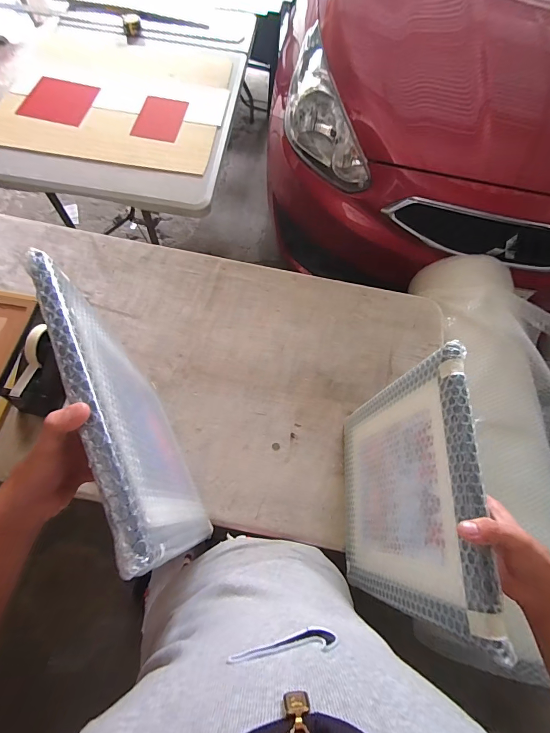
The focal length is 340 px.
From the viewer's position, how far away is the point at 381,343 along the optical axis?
0.820 metres

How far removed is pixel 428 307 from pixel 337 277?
2.317 ft

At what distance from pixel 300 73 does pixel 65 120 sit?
0.748 m

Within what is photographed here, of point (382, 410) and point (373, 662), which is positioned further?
point (382, 410)

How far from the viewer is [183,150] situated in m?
1.076

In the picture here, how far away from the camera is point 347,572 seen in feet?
2.011

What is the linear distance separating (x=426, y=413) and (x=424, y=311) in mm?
498

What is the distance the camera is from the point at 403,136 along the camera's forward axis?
1066 mm

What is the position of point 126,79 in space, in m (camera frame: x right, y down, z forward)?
(-0.502, -0.975, 1.165)

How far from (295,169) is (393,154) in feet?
1.182

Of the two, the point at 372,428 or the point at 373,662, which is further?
the point at 372,428

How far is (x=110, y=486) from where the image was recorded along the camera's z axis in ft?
0.890

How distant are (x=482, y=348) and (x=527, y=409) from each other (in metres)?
0.202

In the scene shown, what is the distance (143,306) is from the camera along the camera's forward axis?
0.825 meters

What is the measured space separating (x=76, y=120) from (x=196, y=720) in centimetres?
141.6

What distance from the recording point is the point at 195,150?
1074mm

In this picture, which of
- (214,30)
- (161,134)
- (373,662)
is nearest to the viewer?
(373,662)

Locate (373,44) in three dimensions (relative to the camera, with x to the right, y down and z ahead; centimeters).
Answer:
(29.9, -98.1, 104.6)

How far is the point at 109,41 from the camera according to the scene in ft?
4.079

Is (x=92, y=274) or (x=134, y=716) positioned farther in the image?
(x=92, y=274)

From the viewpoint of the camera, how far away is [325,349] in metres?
0.804

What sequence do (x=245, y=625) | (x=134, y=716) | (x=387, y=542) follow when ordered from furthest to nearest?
1. (x=387, y=542)
2. (x=245, y=625)
3. (x=134, y=716)

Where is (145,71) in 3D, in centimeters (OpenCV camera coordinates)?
(-44.8, -102.2, 119.1)
